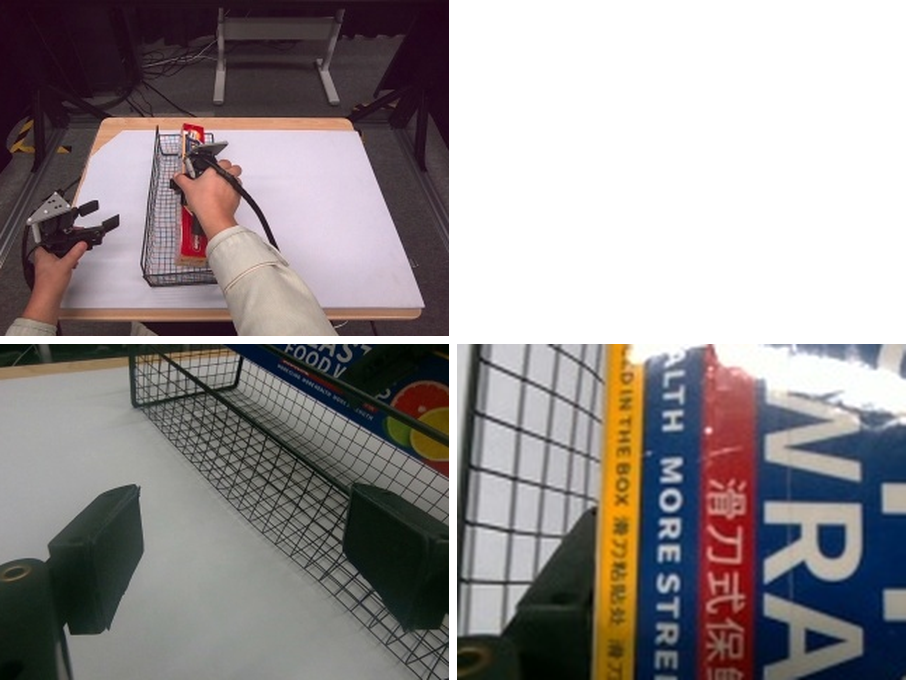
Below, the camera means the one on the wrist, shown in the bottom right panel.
the surface at (687, 519) distance from the plastic wrap box seen at (869, 507) (m) ... 0.018
the plastic wrap box seen at (869, 507) observed depth (m) ... 0.060
the surface at (687, 519) camera range (m) ... 0.063
lens-to-surface at (537, 530) distance (m) ... 0.232
distance from camera to the surface at (560, 649) (m) ... 0.071
camera range to the surface at (692, 438) (m) ... 0.063
